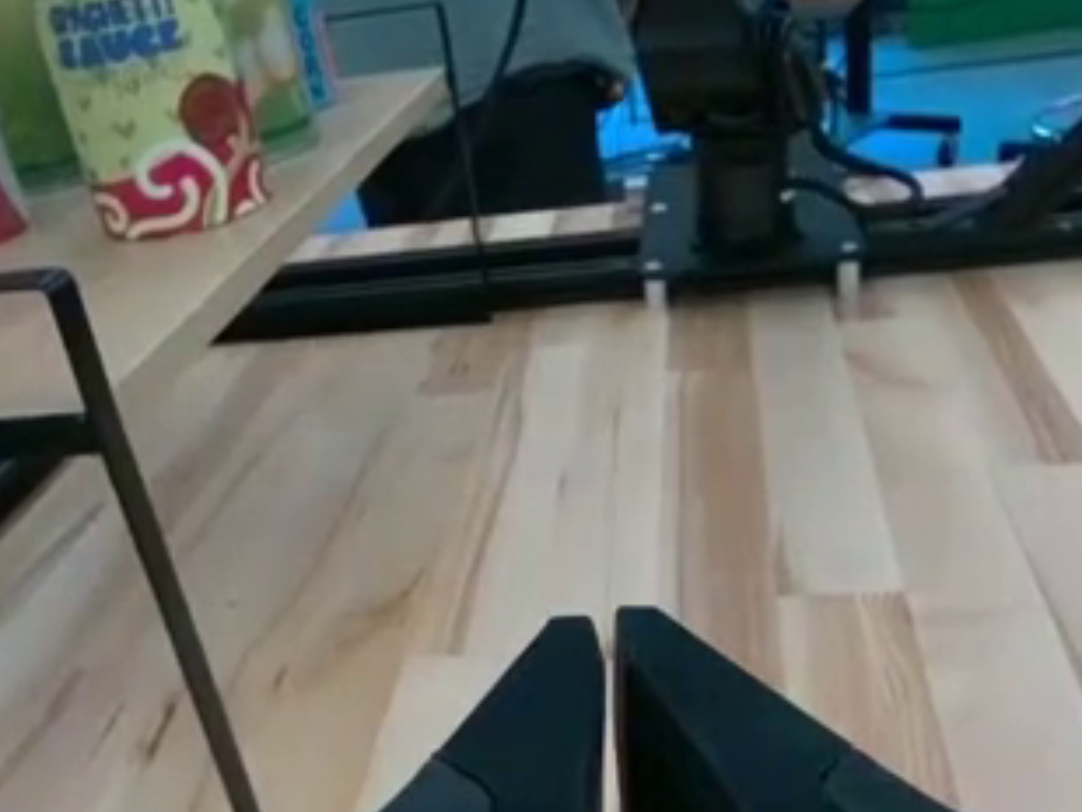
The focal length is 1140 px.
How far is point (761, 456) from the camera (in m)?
0.489
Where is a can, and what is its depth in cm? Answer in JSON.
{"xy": [138, 47], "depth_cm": 36.1}
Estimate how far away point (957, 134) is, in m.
3.075
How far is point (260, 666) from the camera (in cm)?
41.3
